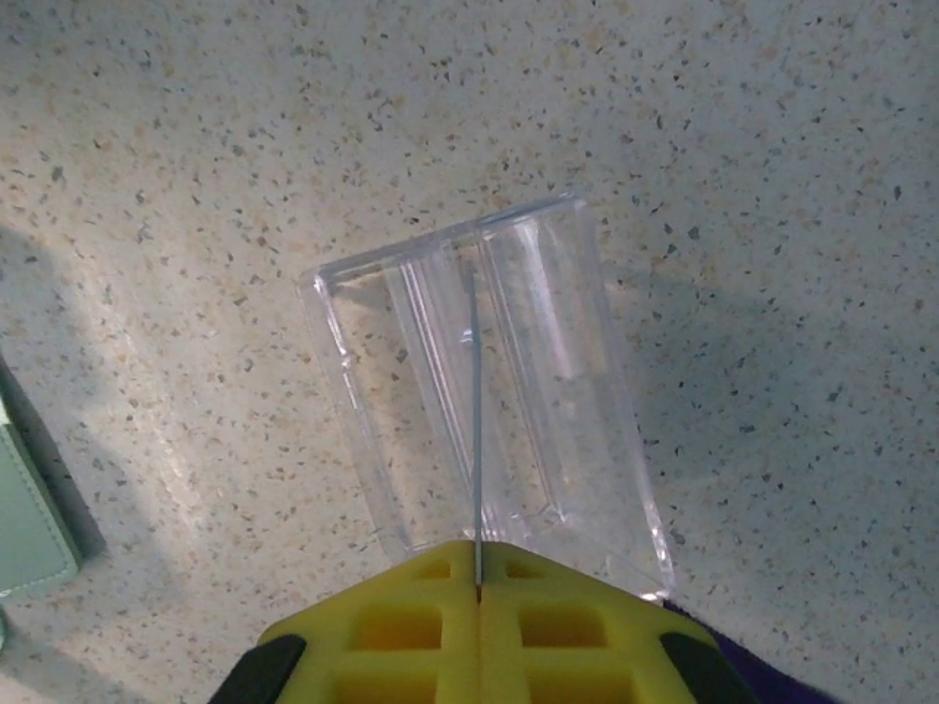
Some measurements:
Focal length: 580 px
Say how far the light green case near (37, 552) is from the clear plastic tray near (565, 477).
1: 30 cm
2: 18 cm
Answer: 2
